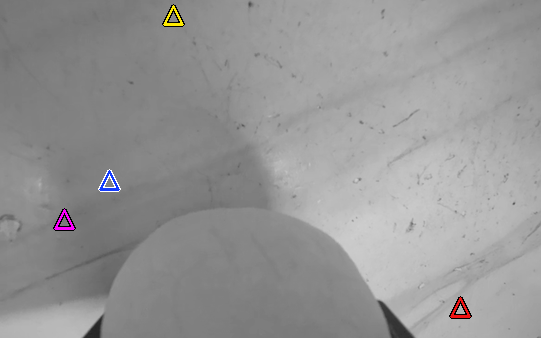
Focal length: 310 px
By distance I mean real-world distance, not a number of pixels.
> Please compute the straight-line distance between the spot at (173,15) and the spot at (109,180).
About 4.9cm
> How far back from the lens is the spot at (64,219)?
About 9.0cm
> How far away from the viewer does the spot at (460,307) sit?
About 21.2cm
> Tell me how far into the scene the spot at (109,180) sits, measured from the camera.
About 9.0cm
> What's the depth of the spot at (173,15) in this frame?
About 7.9cm
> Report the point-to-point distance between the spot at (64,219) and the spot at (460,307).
About 22.4cm
